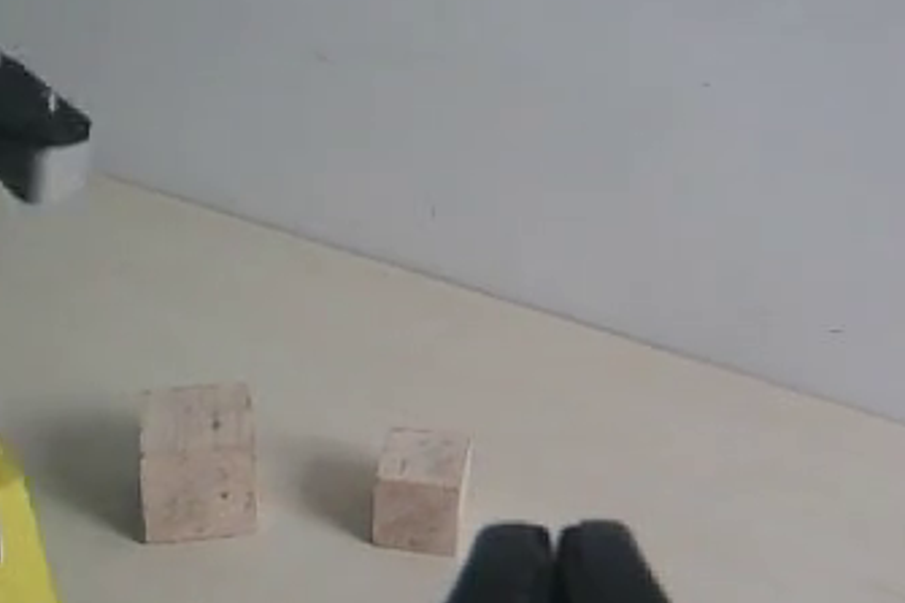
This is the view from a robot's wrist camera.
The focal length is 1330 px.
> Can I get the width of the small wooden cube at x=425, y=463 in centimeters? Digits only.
4.0
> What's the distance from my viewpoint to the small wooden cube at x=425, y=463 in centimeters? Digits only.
60.7
